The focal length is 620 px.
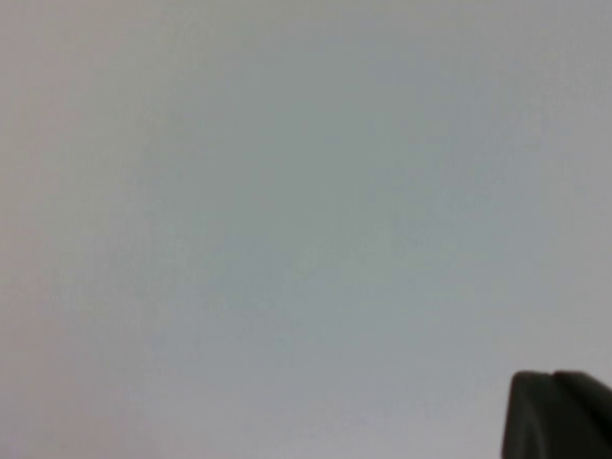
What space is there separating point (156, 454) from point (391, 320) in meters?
0.21

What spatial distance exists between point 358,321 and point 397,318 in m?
0.03

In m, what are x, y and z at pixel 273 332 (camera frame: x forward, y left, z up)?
(0.449, 0.023, -0.074)

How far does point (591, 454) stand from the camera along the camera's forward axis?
0.276 feet

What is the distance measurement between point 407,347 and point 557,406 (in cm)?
35.1

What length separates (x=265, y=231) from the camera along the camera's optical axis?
1.416 feet

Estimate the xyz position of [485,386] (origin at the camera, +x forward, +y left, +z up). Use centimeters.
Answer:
(44.3, -12.7, -11.2)

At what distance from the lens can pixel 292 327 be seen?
1.466ft

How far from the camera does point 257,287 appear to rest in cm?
44.2

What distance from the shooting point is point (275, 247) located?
0.43 m

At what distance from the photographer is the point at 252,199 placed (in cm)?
42.7

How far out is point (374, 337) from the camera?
443mm

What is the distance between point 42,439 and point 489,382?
0.34 m

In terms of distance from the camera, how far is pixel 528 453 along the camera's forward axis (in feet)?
0.34

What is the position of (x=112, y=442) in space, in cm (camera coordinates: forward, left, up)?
(48.1, 15.0, -16.5)

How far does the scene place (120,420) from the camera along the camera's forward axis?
1.562ft

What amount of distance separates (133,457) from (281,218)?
22.5 centimetres
